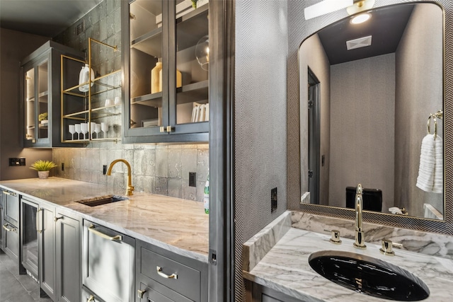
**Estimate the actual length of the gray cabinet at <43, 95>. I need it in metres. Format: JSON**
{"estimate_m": 1.25}

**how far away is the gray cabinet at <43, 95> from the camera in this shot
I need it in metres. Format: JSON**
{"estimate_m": 3.17}

